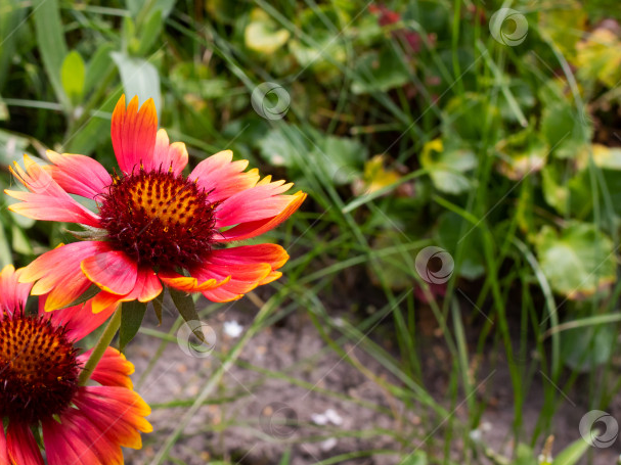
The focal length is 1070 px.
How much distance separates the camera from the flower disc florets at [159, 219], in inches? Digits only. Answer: 10
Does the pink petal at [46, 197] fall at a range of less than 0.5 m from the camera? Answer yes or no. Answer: yes
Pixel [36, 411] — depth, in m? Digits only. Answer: 0.28
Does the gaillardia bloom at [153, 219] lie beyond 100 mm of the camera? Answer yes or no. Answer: yes
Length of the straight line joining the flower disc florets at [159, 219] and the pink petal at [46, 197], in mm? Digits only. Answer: 27
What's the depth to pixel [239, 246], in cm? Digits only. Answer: 27
